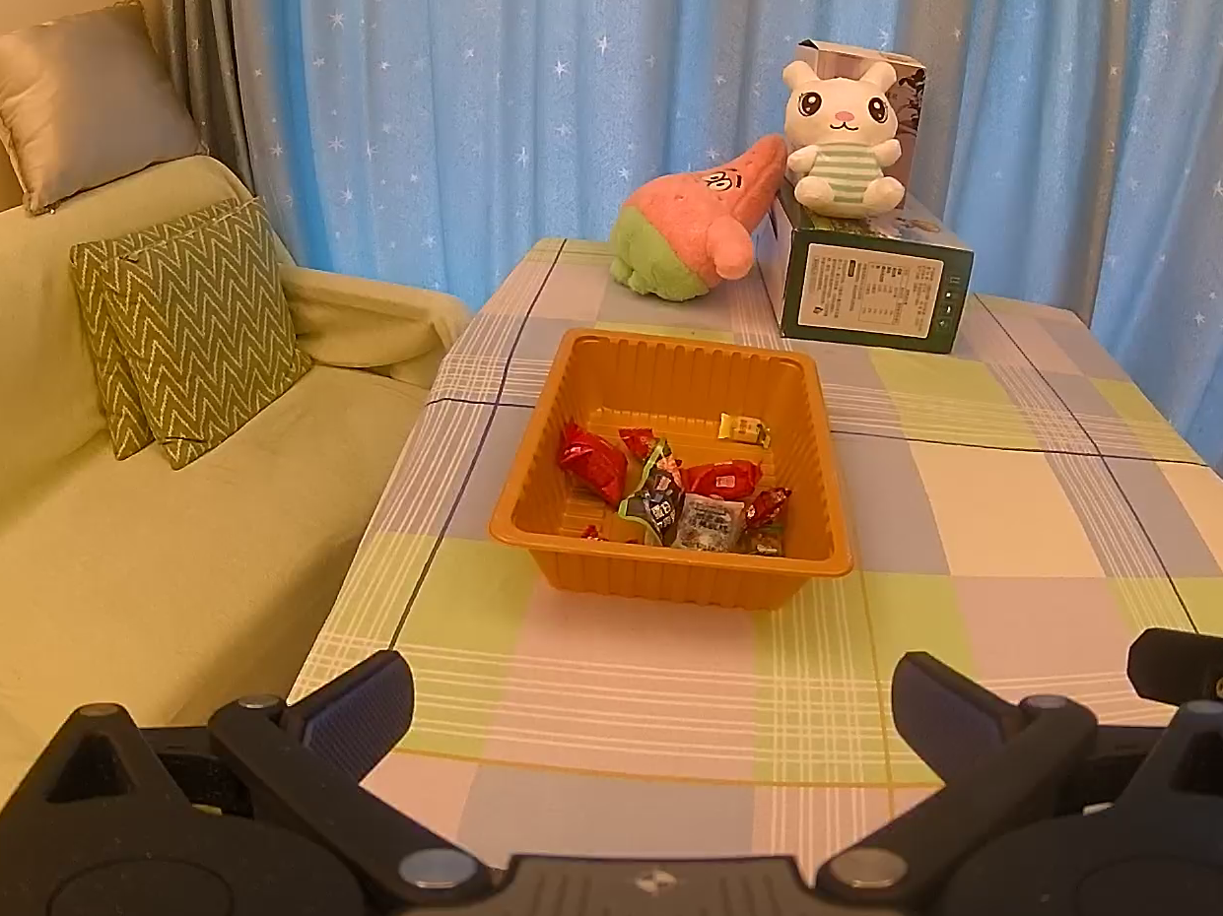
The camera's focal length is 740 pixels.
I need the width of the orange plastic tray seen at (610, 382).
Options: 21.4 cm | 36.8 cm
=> 21.4 cm
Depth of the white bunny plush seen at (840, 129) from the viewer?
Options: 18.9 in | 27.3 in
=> 27.3 in
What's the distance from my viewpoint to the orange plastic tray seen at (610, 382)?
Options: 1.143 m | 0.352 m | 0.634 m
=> 0.634 m
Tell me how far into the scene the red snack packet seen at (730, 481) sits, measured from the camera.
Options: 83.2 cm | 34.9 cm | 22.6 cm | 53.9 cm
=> 53.9 cm
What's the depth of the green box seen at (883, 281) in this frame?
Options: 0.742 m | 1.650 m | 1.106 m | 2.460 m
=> 0.742 m
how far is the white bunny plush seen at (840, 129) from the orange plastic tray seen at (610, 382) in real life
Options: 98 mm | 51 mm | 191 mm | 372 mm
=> 372 mm
